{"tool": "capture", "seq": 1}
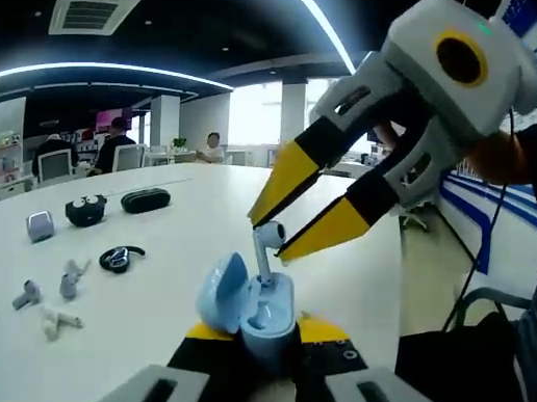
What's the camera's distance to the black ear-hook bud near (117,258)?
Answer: 159 millimeters.
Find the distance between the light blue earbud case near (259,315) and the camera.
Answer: 81 millimeters.
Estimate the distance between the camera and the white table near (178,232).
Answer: 251 millimeters.
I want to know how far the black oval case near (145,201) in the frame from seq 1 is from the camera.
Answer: 325 millimeters.
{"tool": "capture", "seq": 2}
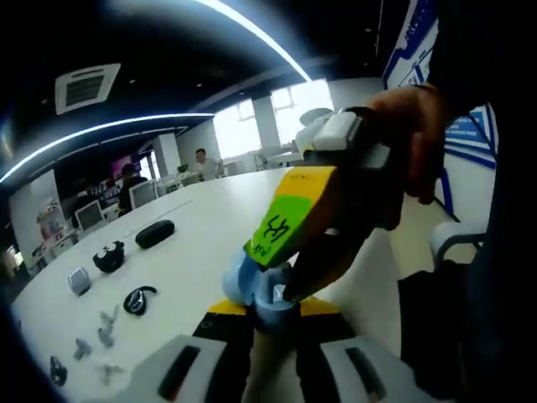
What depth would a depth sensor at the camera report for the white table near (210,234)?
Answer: 276 millimeters.
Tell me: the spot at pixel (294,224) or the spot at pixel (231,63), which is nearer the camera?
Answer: The spot at pixel (294,224).
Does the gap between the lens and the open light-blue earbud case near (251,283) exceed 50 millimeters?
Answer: Yes.
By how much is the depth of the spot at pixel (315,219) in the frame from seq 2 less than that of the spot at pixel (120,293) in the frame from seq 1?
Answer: 62 millimeters.
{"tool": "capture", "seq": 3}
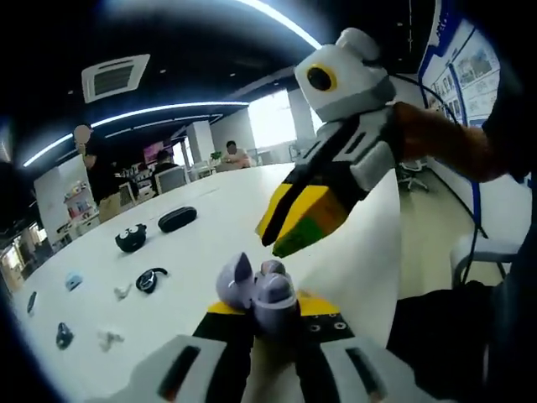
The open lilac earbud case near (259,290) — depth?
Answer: 80 millimeters.
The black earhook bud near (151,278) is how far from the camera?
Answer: 159 millimeters.
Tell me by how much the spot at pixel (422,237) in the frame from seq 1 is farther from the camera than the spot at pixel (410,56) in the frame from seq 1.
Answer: 1959 millimeters.
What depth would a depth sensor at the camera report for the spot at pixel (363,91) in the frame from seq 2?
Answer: 3160 millimeters.
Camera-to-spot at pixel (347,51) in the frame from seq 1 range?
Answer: 2882 millimeters.
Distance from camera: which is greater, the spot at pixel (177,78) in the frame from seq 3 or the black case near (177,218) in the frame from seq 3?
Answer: The spot at pixel (177,78) in the frame from seq 3.
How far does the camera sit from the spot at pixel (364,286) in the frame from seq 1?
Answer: 158 millimeters.
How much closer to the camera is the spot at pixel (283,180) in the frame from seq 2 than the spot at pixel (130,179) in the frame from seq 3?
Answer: 1822 millimeters.
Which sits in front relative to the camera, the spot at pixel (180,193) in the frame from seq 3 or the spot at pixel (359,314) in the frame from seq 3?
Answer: The spot at pixel (359,314) in the frame from seq 3.
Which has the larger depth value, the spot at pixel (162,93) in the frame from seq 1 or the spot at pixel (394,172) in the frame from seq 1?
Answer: The spot at pixel (162,93) in the frame from seq 1.
